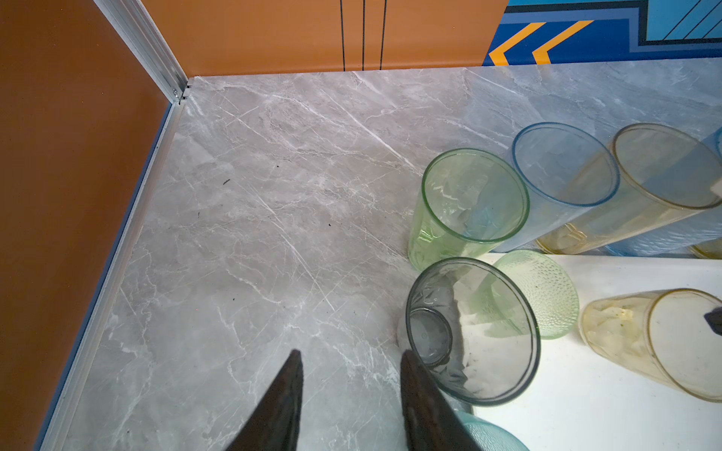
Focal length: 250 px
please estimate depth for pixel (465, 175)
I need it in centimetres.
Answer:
approx. 23.5 cm
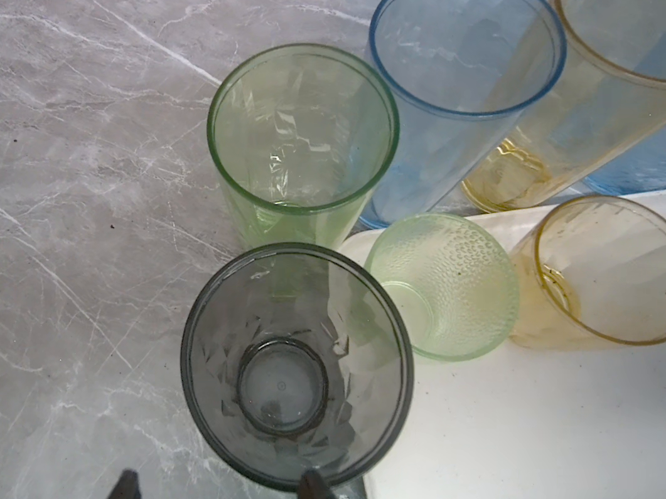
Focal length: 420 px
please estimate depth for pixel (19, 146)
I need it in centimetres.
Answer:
approx. 31.2 cm
